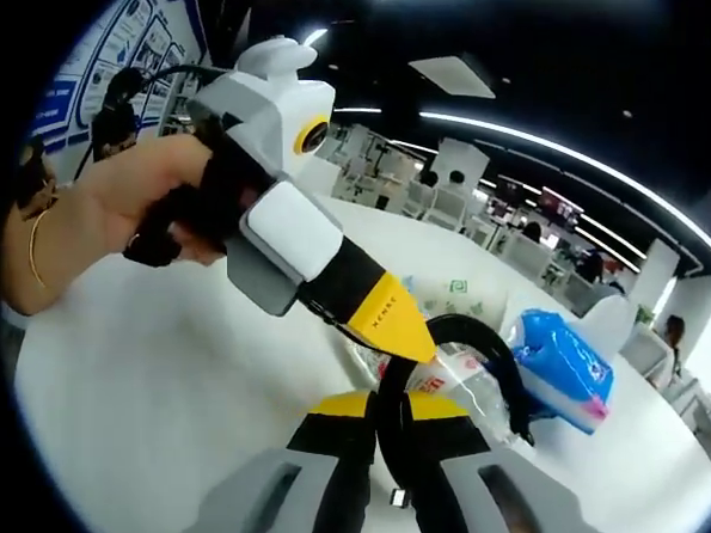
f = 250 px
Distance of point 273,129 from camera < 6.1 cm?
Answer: Nope
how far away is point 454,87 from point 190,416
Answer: Close to 415.1 cm.
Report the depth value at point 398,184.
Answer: Estimated at 440.9 cm.
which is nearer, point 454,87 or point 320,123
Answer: Point 320,123 is in front.
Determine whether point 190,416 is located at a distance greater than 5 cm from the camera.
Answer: Yep
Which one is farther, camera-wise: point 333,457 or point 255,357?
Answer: Point 255,357 is more distant.
